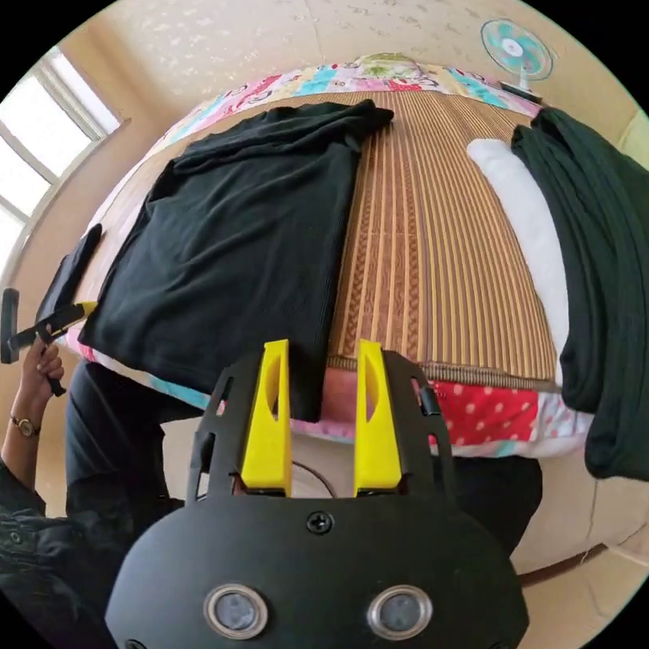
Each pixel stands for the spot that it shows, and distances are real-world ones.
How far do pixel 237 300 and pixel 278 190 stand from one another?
7.23 inches

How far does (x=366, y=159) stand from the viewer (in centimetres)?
29.7

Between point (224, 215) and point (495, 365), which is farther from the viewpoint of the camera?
point (224, 215)

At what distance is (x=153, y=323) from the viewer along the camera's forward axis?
0.239 m

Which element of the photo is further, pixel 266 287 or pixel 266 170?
pixel 266 170

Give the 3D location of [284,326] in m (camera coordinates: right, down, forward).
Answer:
(-0.037, 0.002, 0.206)

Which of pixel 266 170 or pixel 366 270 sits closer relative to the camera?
pixel 366 270

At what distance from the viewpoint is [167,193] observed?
407mm

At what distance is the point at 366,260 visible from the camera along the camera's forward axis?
0.222 m

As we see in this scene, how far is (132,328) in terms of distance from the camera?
0.801 ft

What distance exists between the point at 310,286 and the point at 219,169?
0.382 meters

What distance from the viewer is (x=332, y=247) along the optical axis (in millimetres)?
230

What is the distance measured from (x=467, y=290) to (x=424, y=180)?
17.5cm

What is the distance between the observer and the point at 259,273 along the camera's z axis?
239mm

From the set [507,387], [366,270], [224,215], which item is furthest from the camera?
[224,215]

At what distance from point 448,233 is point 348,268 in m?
0.120

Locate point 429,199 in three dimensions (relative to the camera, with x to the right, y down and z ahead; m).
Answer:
(0.128, -0.156, 0.240)

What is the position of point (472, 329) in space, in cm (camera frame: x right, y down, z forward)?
(13.0, 0.2, 17.3)

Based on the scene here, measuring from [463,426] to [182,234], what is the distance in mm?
446

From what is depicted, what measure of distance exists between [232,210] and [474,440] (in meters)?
0.407

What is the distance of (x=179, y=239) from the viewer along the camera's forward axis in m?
0.306

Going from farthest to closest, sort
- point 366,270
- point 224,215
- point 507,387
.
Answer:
1. point 224,215
2. point 366,270
3. point 507,387

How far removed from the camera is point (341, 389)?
177 millimetres
